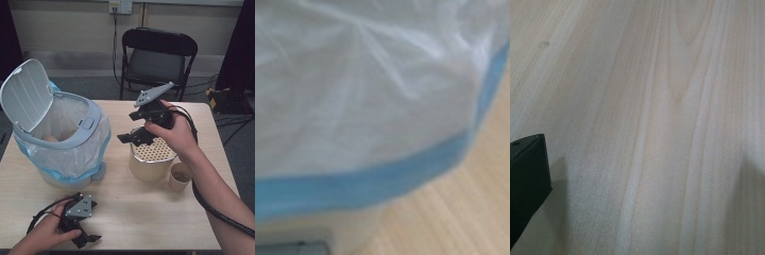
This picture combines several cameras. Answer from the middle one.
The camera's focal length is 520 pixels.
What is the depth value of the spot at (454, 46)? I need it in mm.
165 millimetres
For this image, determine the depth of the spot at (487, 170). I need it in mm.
406 millimetres
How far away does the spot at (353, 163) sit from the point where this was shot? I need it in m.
0.178 metres
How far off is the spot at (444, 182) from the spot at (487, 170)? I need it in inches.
1.4 inches
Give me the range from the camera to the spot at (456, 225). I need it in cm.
37.3 centimetres
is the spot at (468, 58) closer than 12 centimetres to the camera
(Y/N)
N
